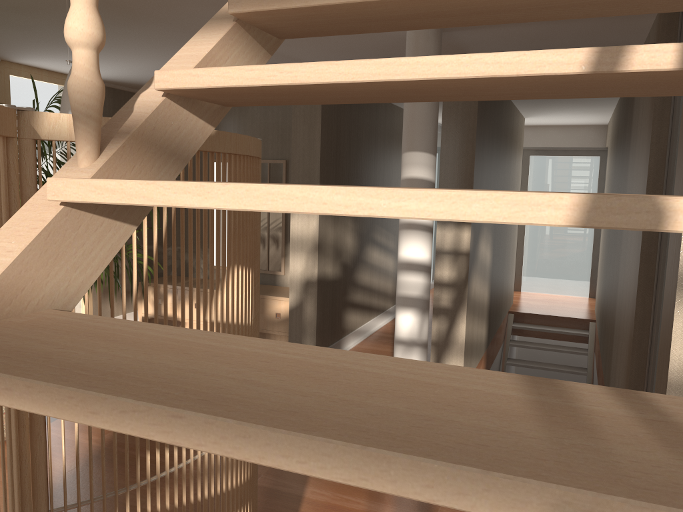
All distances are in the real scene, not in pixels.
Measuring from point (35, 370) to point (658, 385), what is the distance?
6.67 ft

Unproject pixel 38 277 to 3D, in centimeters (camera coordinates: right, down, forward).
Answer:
(-39, 3, 75)

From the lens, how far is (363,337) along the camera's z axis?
19.1 feet

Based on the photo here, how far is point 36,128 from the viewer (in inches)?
42.3

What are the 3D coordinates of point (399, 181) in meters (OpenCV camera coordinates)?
(0.66, -0.84, 6.72)

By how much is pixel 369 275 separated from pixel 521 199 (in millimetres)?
5430

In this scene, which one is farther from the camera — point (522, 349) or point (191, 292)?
point (522, 349)

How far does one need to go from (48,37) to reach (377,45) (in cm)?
212

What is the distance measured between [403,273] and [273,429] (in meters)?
3.06

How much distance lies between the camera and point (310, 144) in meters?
4.66

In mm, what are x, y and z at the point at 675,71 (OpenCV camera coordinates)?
(378, -210, 671)

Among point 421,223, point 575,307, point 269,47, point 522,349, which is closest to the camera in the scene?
point 269,47

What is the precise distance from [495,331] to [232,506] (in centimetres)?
492

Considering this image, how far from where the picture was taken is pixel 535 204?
1.76ft

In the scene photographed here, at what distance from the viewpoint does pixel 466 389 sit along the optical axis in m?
0.51

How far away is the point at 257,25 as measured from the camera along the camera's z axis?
1176 mm

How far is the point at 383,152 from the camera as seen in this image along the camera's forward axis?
6.10m

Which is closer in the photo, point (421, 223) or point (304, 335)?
point (421, 223)

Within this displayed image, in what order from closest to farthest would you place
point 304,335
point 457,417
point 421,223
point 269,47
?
point 457,417 → point 269,47 → point 421,223 → point 304,335

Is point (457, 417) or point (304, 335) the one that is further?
point (304, 335)

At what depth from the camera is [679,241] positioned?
5.95 ft

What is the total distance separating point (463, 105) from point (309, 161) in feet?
4.12

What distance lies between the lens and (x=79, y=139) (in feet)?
2.74
